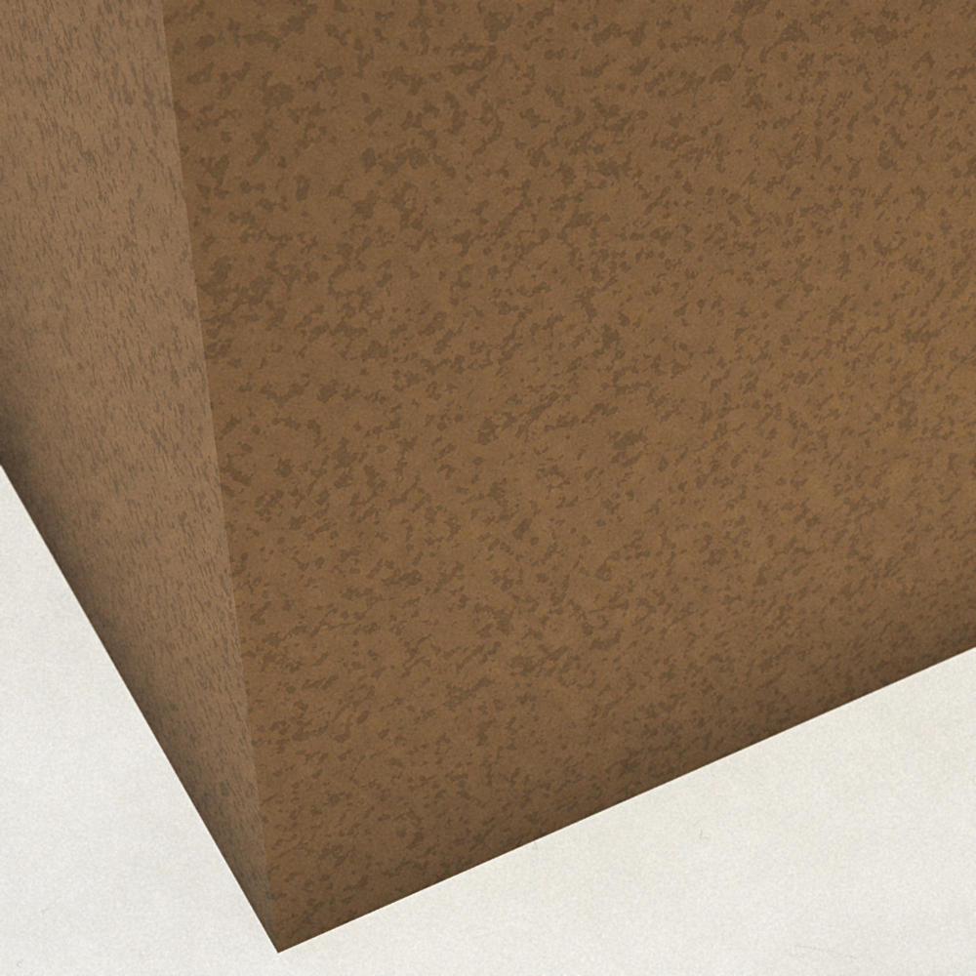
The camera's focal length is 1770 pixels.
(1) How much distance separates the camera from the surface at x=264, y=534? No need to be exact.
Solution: Estimated at 28 centimeters.
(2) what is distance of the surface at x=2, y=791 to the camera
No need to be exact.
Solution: Somewhere near 37 centimeters.
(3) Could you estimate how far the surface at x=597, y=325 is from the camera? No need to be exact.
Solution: 29 centimeters, roughly.
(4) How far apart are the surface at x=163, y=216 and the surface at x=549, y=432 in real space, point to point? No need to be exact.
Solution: Somewhere around 8 centimeters.
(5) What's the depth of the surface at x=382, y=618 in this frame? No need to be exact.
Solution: Close to 30 centimeters.
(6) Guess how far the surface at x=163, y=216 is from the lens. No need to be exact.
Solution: 25 centimeters from the camera.
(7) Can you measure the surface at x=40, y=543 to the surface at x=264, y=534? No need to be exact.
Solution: approx 17 centimeters
